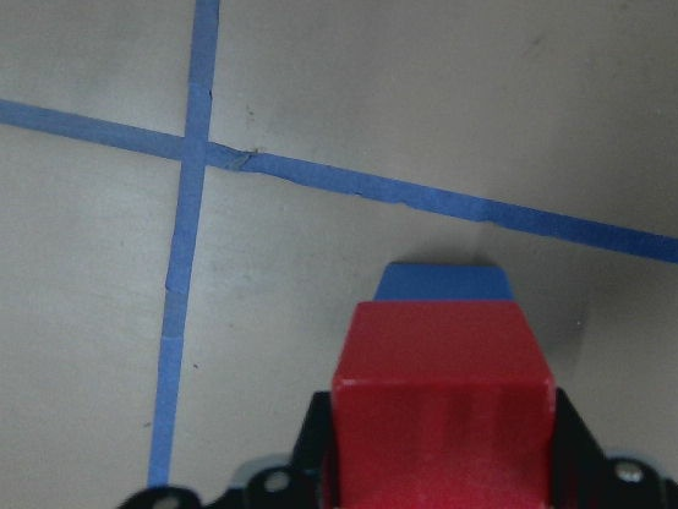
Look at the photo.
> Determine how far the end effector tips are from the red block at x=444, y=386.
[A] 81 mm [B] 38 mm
[B] 38 mm
